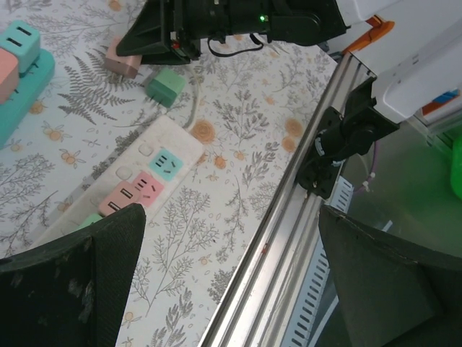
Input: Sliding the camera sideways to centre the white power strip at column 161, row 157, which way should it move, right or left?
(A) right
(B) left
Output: (B) left
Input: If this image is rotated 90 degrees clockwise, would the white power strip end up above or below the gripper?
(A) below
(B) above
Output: (B) above
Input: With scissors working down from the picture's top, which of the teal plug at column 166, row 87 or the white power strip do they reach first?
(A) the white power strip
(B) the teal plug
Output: (B) the teal plug
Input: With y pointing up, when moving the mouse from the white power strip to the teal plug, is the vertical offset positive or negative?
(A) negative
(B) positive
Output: (B) positive
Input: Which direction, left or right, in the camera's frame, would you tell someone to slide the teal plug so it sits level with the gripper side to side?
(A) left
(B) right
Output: (B) right
